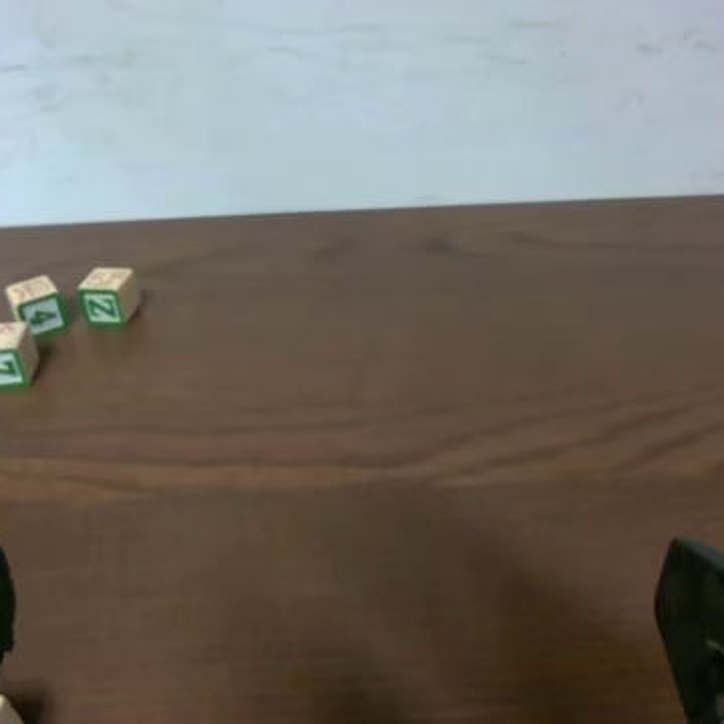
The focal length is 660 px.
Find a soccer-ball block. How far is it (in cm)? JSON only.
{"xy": [1, 352], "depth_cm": 39.4}
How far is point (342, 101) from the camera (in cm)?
55.6
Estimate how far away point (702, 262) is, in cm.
50.3
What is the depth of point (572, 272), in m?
0.499
